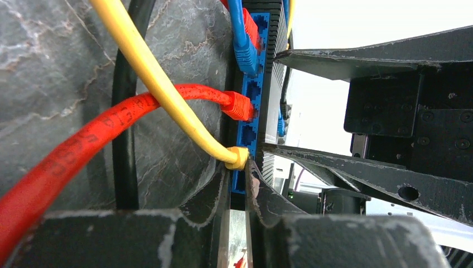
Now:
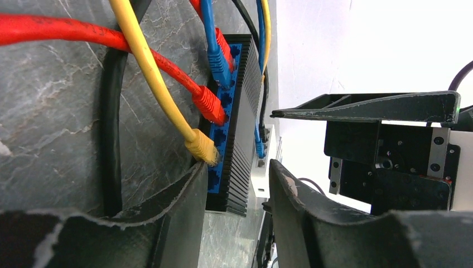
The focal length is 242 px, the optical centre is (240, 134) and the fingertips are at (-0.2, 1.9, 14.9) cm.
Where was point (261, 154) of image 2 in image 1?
[282, 132]
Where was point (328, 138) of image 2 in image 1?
[350, 109]
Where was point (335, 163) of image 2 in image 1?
[358, 138]
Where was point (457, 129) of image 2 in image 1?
out of view
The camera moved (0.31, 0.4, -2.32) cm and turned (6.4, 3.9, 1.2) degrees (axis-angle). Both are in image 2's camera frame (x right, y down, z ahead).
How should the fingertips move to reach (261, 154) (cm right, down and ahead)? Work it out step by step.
Same point in image 1: (282, 132)
Lens distortion: small
With the camera's turn undone = (282, 132) rotated by (-6.4, -3.9, -1.2) degrees = (266, 158)
Disparity in x = 266 - 261 = 5 px, too small to triangulate
Depth by eye ~ 35.1 cm
Right of the camera = (x - centre x) * depth / focal length = (261 - 240) * 35.1 / 242 = 3.0 cm
Down from the camera = (y - centre y) * depth / focal length = (154 - 134) * 35.1 / 242 = 2.9 cm
From the fingertips = (right, down, depth) - fingertips = (3.0, 2.9, 35.1) - (-0.2, 1.9, 14.9) = (3.2, 1.0, 20.2) cm
If I closed now, would that point be between the fingertips? no
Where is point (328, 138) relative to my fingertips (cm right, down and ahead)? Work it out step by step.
Same point in image 1: (350, 109)
Lens distortion: small
With the camera's turn undone = (350, 109) rotated by (-6.4, -3.9, -1.2) degrees = (330, 134)
Disparity in y = 134 - 138 = -4 px, too small to triangulate
Depth by eye ~ 23.8 cm
Right of the camera = (x - centre x) * depth / focal length = (328 - 240) * 23.8 / 242 = 8.7 cm
Down from the camera = (y - centre y) * depth / focal length = (138 - 134) * 23.8 / 242 = 0.4 cm
From the fingertips = (right, down, depth) - fingertips = (8.7, 0.4, 23.8) - (-0.2, 1.9, 14.9) = (8.9, -1.5, 8.9) cm
If I closed now, would that point be between the fingertips? no
